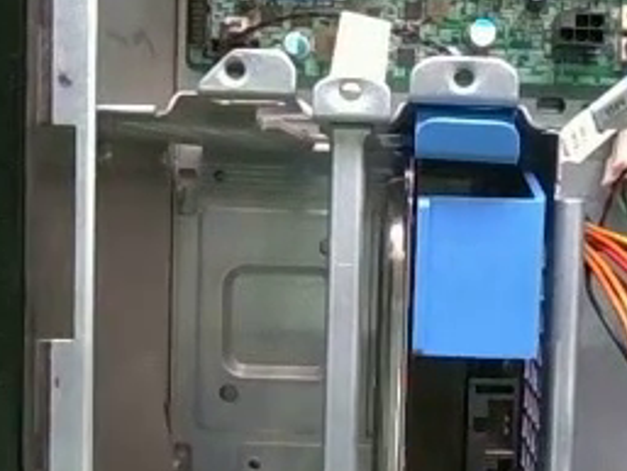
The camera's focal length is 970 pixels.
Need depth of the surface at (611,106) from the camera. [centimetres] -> Roughly 24.4 centimetres.
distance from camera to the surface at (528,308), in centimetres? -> I'd say 15.7 centimetres.
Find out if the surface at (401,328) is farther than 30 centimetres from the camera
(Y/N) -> N
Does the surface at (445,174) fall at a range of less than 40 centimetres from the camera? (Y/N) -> Y
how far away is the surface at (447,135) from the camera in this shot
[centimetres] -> Maybe 15.1 centimetres.
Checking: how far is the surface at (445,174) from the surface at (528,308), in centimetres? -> Estimated: 2.6 centimetres.
